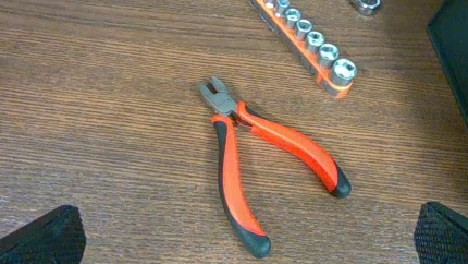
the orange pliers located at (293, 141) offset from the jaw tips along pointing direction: 4 in
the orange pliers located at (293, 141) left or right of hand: Right
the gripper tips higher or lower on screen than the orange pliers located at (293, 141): Lower
